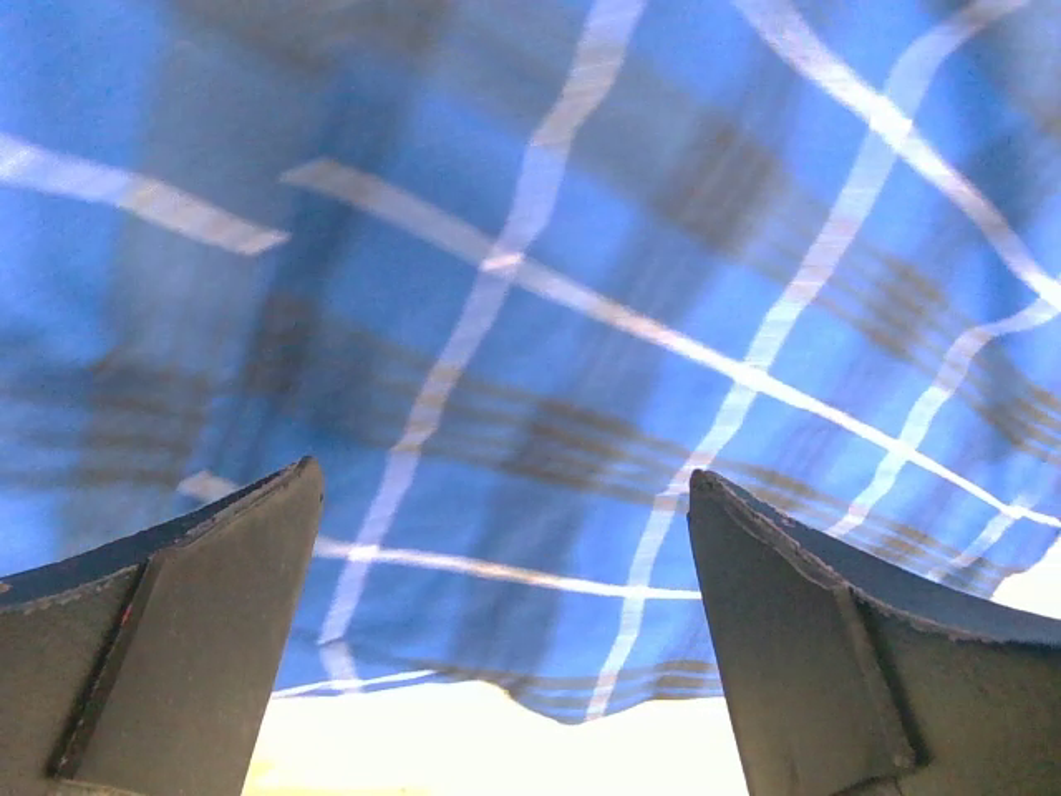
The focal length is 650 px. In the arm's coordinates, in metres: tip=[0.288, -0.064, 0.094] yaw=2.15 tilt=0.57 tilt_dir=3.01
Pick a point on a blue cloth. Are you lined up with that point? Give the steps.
Blue cloth: pixel (521, 261)
Going straight down, the gripper lands at: (426, 368)
Error right in the image ≈ 0.032 m
Error up in the image ≈ 0.032 m
Image right, in the arm's axes = (cos(yaw), sin(yaw)) = (cos(2.15), sin(2.15)) = (-0.547, 0.837)
Image up, in the arm's axes = (-sin(yaw), cos(yaw)) = (-0.837, -0.547)
Move = error right × image right + error up × image up = 0.032 × (-0.547, 0.837) + 0.032 × (-0.837, -0.547) = (-0.044, 0.009) m
New position = tip + move = (0.288, -0.064) + (-0.044, 0.009) = (0.244, -0.055) m
Distance to move = √((-0.044)² + 0.009²) = 0.045 m
Lined up (within 0.02 m)? 0.045 ≥ 0.02, so no
